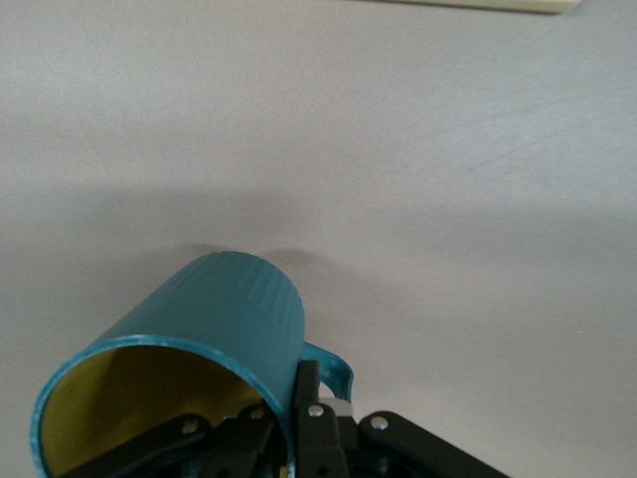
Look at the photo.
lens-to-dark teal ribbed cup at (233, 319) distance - 13.0 cm
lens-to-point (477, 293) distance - 25.0 cm
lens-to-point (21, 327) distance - 26.0 cm
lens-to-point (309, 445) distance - 9.5 cm
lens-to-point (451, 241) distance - 24.4 cm
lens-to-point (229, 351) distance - 11.4 cm
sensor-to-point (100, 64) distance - 22.6 cm
